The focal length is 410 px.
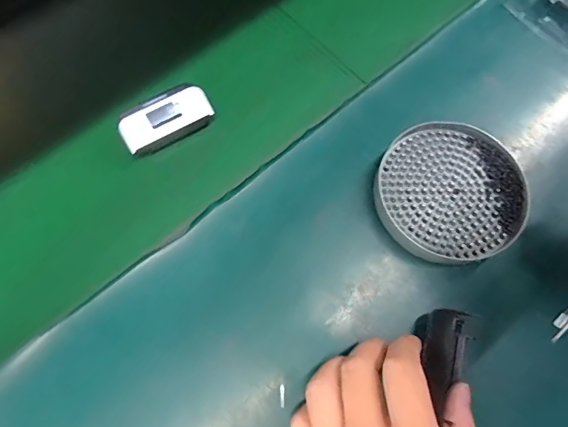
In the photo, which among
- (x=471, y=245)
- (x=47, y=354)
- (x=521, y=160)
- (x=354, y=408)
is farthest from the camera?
(x=521, y=160)

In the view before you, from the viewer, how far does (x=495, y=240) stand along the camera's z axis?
0.314m

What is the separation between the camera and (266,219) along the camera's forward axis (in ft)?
1.045

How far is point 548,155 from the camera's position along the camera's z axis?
352mm

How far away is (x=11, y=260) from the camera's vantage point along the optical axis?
33.4 cm

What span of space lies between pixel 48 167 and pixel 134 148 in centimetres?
9.1

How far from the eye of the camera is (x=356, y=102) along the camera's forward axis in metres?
0.354

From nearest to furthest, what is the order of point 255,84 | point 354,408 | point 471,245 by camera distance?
point 354,408 → point 471,245 → point 255,84

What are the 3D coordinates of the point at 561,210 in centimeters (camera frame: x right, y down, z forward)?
(22.4, -0.2, 33.2)

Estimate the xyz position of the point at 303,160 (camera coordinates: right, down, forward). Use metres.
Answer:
(0.016, -0.043, 0.328)

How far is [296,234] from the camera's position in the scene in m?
0.320

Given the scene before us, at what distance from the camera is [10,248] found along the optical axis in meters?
0.336

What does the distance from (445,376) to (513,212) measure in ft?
0.464

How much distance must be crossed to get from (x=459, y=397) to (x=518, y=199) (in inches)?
6.30

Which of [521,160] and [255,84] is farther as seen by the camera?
[255,84]

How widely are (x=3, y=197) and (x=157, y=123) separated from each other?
0.145 meters

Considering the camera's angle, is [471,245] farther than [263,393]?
Yes

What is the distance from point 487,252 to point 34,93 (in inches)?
21.34

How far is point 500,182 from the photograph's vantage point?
0.328 meters

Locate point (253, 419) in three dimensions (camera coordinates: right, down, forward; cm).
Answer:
(-2.1, 14.0, 27.8)

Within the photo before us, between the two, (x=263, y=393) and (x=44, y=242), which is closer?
(x=263, y=393)

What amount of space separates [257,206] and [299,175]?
0.042 m

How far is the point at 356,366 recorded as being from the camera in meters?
0.248
